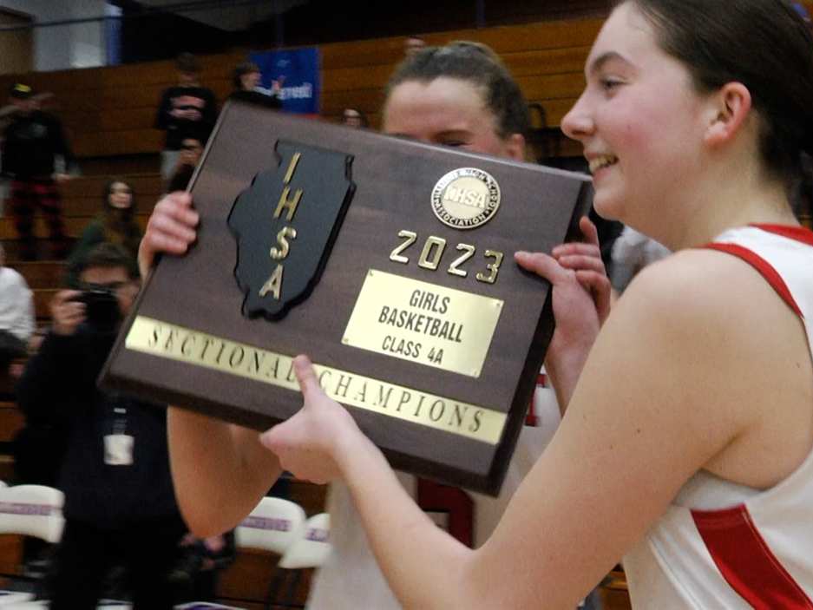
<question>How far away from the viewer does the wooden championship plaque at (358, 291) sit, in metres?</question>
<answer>It's about 1.605 m away.</answer>
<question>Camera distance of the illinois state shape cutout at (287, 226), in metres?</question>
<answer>Maybe 1.647 m.</answer>
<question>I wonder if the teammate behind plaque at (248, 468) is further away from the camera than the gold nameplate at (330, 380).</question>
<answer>Yes.</answer>
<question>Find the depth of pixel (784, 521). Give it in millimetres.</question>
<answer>I'd say 1385 mm.</answer>
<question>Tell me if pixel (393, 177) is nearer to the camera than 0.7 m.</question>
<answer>No.</answer>
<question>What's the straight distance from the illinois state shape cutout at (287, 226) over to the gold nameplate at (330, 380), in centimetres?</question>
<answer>Somewhere around 16.9 cm.</answer>
